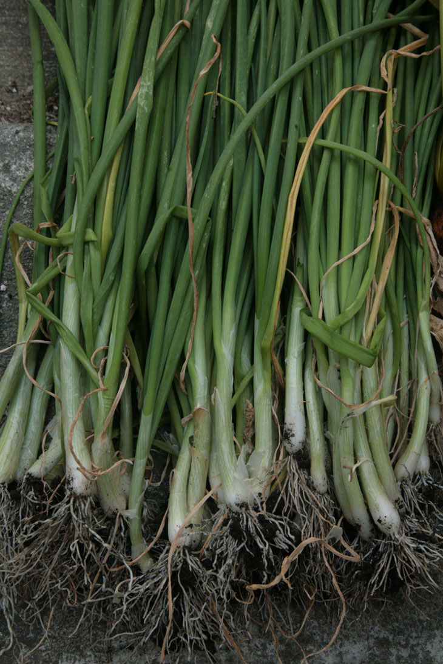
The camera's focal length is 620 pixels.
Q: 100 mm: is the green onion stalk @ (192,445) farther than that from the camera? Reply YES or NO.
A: YES
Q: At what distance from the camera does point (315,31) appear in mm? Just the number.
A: 313
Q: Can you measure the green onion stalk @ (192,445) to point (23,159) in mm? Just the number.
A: 197
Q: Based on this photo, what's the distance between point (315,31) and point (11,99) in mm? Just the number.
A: 186
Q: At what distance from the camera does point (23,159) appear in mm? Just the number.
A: 363
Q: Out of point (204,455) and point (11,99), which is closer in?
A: point (204,455)
